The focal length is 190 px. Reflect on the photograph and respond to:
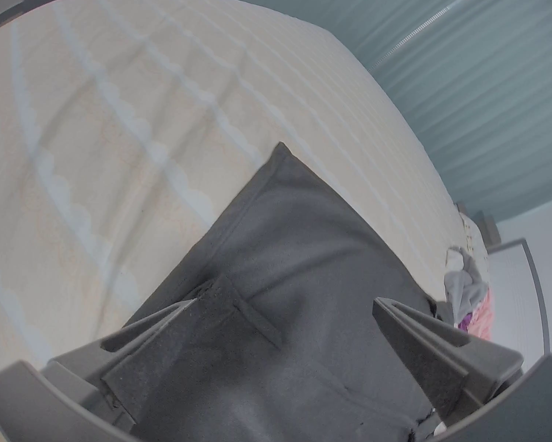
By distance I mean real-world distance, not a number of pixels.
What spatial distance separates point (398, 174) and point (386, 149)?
0.073m

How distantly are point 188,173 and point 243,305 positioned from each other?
110mm

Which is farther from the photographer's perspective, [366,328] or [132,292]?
[366,328]

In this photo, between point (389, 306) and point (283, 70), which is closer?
point (389, 306)

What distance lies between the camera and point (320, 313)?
16.4 centimetres

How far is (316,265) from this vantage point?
0.585 ft

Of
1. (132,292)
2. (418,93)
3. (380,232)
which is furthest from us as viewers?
(418,93)

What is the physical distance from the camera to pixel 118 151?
11.4 cm

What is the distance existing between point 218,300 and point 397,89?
1566 millimetres

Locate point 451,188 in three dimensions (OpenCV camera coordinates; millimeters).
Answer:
(1471, -252, 1217)

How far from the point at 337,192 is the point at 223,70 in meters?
0.218

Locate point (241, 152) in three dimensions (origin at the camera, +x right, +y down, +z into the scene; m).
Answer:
(-0.034, -0.066, 0.177)

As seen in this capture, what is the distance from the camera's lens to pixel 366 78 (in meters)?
0.679

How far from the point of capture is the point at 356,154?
1.012 feet

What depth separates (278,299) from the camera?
0.147m

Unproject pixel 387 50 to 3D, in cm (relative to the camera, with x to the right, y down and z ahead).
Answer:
(72.8, -112.1, 84.9)

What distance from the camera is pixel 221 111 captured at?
0.583 ft

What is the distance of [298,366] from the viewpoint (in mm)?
136

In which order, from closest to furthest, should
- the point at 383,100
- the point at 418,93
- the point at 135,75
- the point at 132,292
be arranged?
the point at 132,292, the point at 135,75, the point at 383,100, the point at 418,93

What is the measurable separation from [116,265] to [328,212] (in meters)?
0.197

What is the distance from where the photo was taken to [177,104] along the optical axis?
151 mm

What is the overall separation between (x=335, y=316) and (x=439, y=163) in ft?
5.422

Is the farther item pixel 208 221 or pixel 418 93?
pixel 418 93
